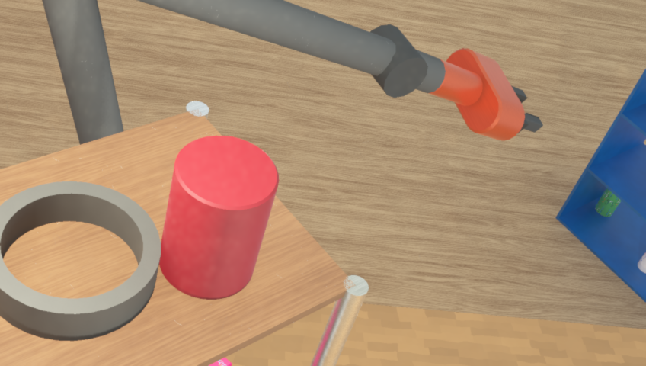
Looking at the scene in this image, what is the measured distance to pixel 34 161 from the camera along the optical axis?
22.37 inches

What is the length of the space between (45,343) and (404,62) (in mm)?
602

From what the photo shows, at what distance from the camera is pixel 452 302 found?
2266mm

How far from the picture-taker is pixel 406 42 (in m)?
1.013

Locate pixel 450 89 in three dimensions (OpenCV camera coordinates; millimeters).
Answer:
(152, -111, 1078)

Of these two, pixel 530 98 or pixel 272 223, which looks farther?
pixel 530 98

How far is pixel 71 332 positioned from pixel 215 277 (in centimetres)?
8.3

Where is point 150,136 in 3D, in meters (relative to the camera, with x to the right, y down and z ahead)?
(-0.116, -0.031, 0.609)

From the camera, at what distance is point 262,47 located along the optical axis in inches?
111.57

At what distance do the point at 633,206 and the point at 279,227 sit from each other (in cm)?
198.6

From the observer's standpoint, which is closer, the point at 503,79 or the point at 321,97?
the point at 503,79

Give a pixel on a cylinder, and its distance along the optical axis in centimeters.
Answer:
(216, 216), 47.4 centimeters

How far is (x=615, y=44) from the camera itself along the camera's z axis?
3.370 meters

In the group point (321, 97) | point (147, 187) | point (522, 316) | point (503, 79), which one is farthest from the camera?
point (321, 97)

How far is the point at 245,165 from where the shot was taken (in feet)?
1.625

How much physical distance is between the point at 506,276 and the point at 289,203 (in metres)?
0.600

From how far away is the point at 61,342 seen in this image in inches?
18.94

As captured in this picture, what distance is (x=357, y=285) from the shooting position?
559mm
